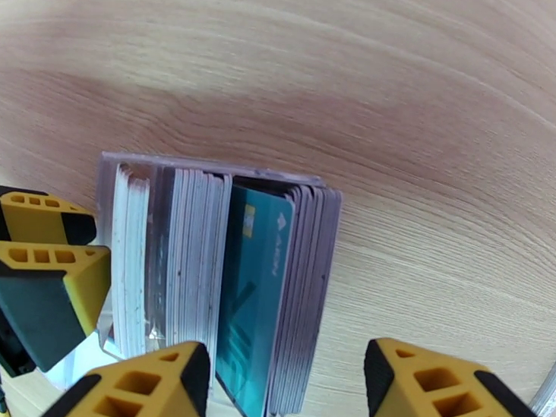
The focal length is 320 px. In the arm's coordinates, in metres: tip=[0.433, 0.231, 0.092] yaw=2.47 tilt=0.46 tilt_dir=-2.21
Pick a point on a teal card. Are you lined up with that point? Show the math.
Teal card: at (260, 217)
Spot straight below the gripper: (290, 351)
Error right in the image: about -0.009 m
Error up in the image: about 0.042 m
Image right, in the arm's axes = (cos(yaw), sin(yaw)) = (cos(2.47), sin(2.47)) = (-0.783, 0.622)
Image up, in the arm's axes = (-sin(yaw), cos(yaw)) = (-0.622, -0.783)
Move = error right * image right + error up * image up = -0.009 * (-0.783, 0.622) + 0.042 * (-0.622, -0.783) = (-0.019, -0.038) m
New position = tip + move = (0.433, 0.231) + (-0.019, -0.038) = (0.414, 0.193) m
Length of the move = sqrt((-0.019)^2 + (-0.038)^2) = 0.042 m
Lined up (within 0.02 m)? 0.042 >= 0.02, so no
